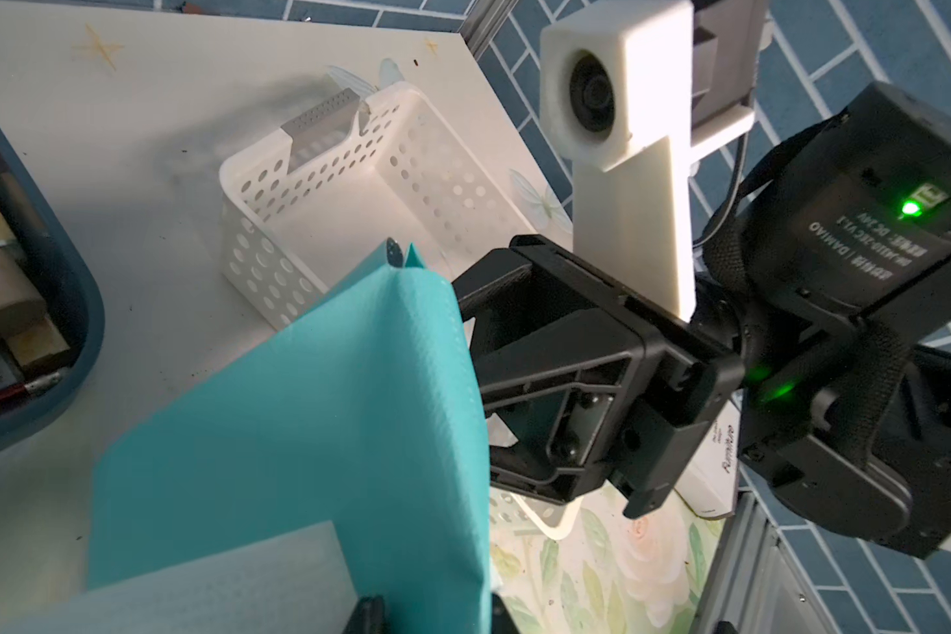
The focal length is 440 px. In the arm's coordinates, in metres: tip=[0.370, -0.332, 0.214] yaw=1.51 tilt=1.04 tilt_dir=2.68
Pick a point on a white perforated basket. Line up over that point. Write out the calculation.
White perforated basket: at (363, 173)
Where the gripper would land: (232, 589)
Error right in the image: about 0.053 m
Error up in the image: about 0.326 m
Image right, in the arm's axes = (cos(yaw), sin(yaw)) = (cos(1.51), sin(1.51)) = (0.061, 0.998)
Image up, in the arm's axes = (-sin(yaw), cos(yaw)) = (-0.998, 0.061)
Move = error right * image right + error up * image up = 0.053 * (0.061, 0.998) + 0.326 * (-0.998, 0.061) = (-0.322, 0.073) m
Goal = tip + move = (0.370, -0.332) + (-0.322, 0.073) = (0.048, -0.259) m
Length of the move = sqrt((-0.322)^2 + 0.073^2) = 0.330 m
Already lined up (within 0.02 m)? 0.330 >= 0.02, so no
